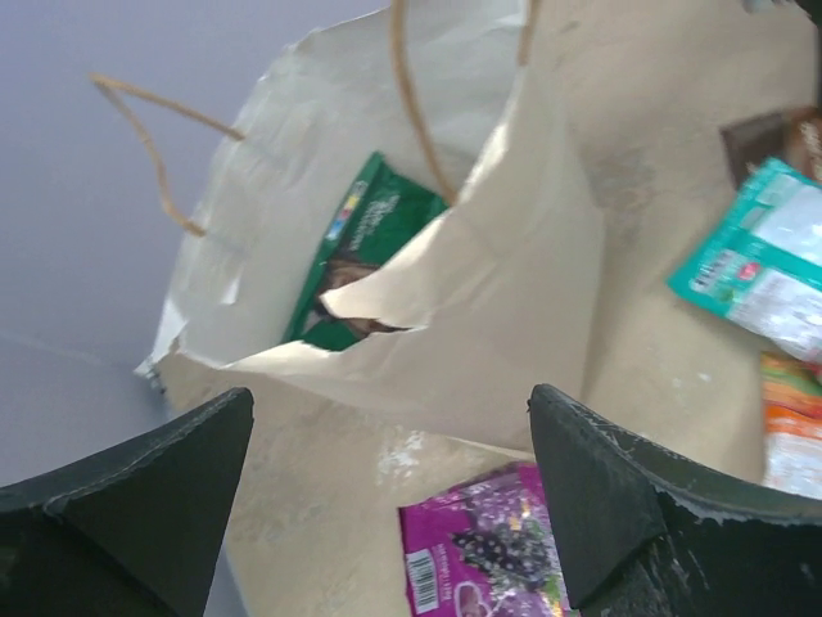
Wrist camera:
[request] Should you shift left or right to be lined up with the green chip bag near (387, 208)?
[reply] left
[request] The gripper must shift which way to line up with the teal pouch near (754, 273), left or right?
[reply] right
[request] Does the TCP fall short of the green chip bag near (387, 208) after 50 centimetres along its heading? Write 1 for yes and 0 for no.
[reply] 0
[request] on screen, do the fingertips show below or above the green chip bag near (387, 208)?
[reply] below
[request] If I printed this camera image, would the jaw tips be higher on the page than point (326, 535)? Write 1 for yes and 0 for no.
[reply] 1
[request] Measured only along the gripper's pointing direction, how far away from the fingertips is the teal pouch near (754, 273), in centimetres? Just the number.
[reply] 21.4
